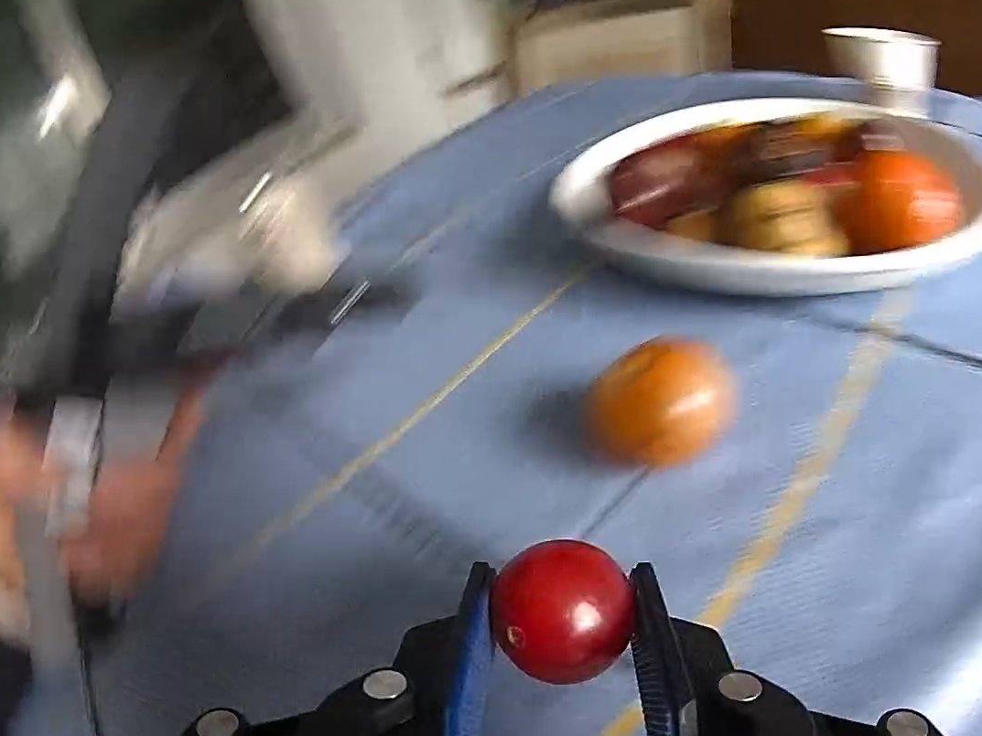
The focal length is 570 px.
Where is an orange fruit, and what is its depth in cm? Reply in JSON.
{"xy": [660, 406], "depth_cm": 16.9}
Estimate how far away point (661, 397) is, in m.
0.17
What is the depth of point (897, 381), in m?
0.19
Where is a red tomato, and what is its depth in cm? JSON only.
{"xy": [558, 600], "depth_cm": 10.3}
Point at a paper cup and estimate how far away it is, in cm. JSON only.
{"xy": [893, 64], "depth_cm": 31.9}
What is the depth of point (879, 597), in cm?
13.8
